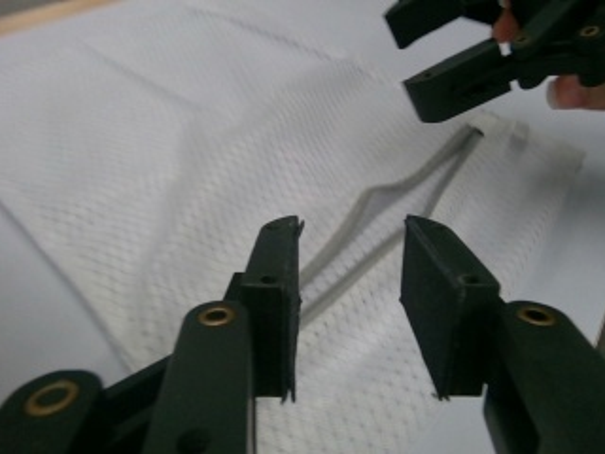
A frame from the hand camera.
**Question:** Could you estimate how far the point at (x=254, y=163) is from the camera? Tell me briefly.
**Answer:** Around 253 millimeters.

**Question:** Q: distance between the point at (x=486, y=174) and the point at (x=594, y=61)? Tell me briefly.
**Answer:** Estimated: 94 millimeters.

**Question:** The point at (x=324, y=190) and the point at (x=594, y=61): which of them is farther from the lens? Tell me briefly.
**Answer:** The point at (x=324, y=190), by depth.

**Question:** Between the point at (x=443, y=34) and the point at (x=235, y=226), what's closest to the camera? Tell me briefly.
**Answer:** That's the point at (x=235, y=226).

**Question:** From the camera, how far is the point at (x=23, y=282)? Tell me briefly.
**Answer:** Around 194 millimeters.

